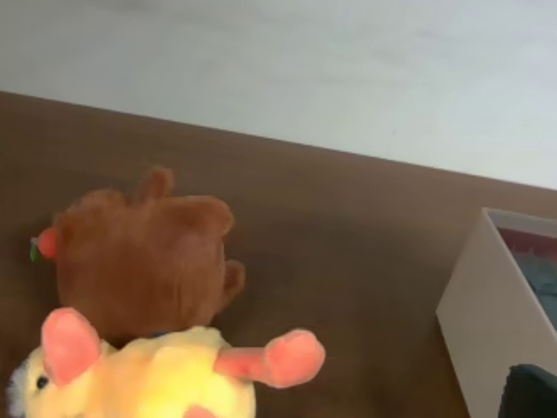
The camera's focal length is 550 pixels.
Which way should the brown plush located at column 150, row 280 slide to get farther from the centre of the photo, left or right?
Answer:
Left
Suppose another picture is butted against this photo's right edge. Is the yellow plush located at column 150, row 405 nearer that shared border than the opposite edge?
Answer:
No
